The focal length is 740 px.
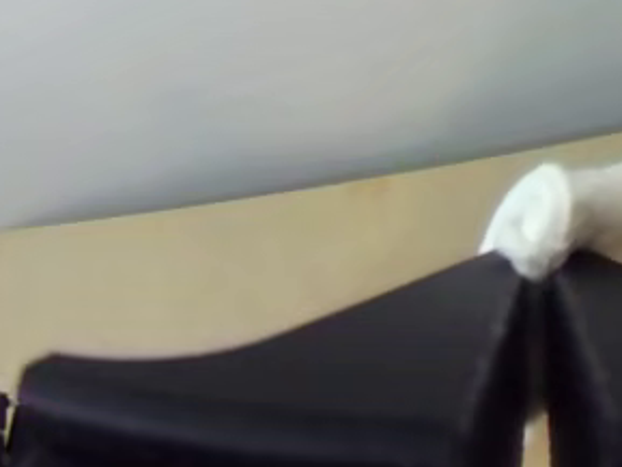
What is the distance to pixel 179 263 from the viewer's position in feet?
2.34

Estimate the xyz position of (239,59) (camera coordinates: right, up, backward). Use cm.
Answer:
(-6.0, 13.7, -59.1)

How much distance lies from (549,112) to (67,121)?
0.46 metres

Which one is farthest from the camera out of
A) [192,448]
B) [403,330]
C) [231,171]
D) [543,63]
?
[231,171]

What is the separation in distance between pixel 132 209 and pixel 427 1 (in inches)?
17.58

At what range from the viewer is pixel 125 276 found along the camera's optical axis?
74.5cm

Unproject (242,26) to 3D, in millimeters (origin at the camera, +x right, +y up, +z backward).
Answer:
(-57, 155, -559)

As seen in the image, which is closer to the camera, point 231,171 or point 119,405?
point 119,405

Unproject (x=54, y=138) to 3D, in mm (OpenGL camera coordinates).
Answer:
(-267, 82, -727)

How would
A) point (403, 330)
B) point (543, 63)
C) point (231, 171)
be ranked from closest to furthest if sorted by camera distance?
1. point (403, 330)
2. point (543, 63)
3. point (231, 171)

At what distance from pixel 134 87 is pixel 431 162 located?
0.28m

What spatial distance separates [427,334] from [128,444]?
0.03 metres

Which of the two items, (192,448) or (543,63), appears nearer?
(192,448)

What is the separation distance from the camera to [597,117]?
1.935 ft

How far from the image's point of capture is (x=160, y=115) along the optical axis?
0.67 m

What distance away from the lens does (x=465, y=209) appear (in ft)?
1.89

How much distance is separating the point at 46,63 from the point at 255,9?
222 mm

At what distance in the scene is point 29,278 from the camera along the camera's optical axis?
32.79 inches

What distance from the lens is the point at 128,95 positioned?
25.72 inches

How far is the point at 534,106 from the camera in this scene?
23.22 inches

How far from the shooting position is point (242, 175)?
730 millimetres

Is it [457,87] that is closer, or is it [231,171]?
[457,87]

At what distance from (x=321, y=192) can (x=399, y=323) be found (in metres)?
0.59
